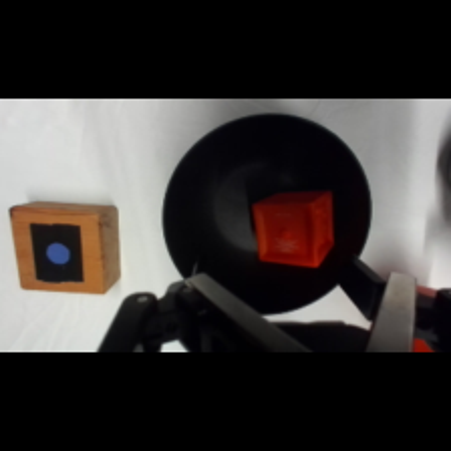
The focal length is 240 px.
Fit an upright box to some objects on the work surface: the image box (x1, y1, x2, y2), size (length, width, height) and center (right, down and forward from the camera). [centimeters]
wooden block: [10, 201, 121, 294]; [9.1, 9.0, 3.8]; [-16.3, 2.1, 26.0] cm
black bowl: [163, 115, 370, 314]; [17.1, 16.7, 6.0]; [3.7, -1.3, 23.8] cm

